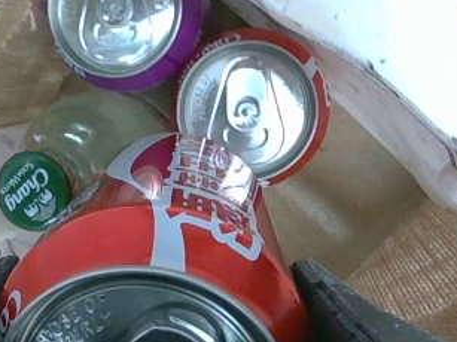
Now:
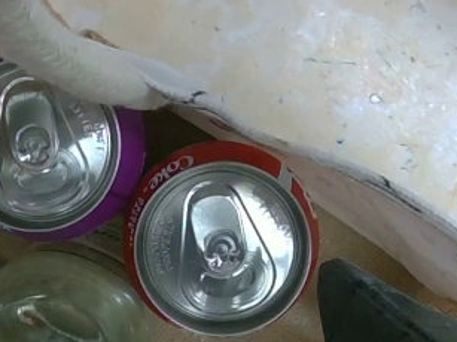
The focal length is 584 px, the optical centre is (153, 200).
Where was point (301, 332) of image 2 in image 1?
[317, 224]
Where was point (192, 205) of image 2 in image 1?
[230, 73]
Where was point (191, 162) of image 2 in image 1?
[237, 39]
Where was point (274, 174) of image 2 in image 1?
[301, 61]
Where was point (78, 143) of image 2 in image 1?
[148, 12]
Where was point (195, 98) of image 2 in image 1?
out of view
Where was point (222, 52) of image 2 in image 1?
out of view
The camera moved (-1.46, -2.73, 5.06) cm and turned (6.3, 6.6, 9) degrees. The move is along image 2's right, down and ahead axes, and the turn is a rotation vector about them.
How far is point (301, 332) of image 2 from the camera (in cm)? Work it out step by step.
In image 1: (317, 224)
Lens distortion: small
With the camera's turn undone = (317, 224) rotated by (-6.3, -6.6, -9) degrees = (254, 267)
Disparity in y = 267 - 332 = -65 px
Pixels from centre = 267 - 200 = 67 px
Depth = (focal length * move down - pixels from centre * move ahead) / disparity = (584 * (-2.73) - 67 * 5.06) / (-65) = (-1594.32 - 339.02) / (-65) = -1933.34 / (-65) = 29.7 cm
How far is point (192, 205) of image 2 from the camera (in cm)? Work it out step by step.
In image 1: (230, 73)
Lens distortion: small
With the camera's turn undone = (230, 73) rotated by (-6.3, -6.6, -9) degrees = (146, 134)
Disparity in y = 134 - 205 = -71 px
Pixels from centre = 134 - 200 = -66 px
Depth = (focal length * move down - pixels from centre * move ahead) / disparity = (584 * (-2.73) - (-66) * 5.06) / (-71) = (-1594.32 - (-333.96)) / (-71) = -1260.36 / (-71) = 17.8 cm
